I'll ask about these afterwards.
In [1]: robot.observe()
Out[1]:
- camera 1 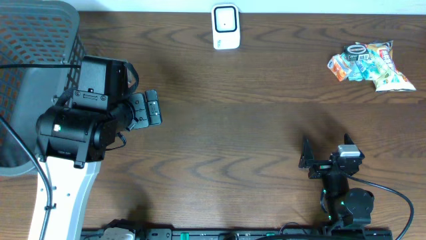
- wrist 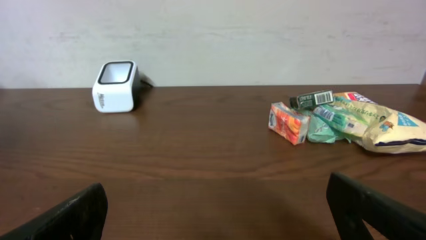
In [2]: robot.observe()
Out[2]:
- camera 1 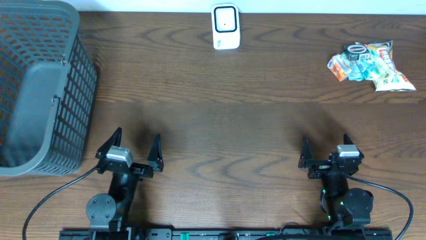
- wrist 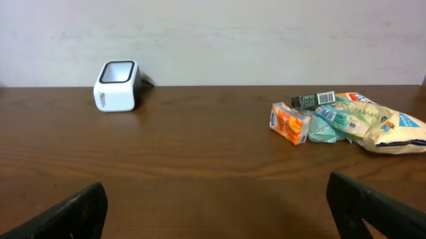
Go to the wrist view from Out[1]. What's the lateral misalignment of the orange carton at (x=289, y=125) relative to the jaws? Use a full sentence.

The side offset from the fingertips to the orange carton at (x=289, y=125) works out to 0.131 meters to the right.

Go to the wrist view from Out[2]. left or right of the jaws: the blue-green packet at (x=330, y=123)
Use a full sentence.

To line up with the blue-green packet at (x=330, y=123), the gripper must shift right.

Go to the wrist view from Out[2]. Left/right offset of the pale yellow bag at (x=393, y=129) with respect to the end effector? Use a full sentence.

The lateral shift required before the jaws line up with the pale yellow bag at (x=393, y=129) is 0.259 meters to the right.

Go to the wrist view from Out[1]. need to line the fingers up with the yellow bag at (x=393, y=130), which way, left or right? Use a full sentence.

With respect to the fingers, the yellow bag at (x=393, y=130) is located on the right.

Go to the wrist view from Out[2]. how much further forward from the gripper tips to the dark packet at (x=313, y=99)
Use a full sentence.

The approach depth from the fingertips to the dark packet at (x=313, y=99) is about 0.300 meters.

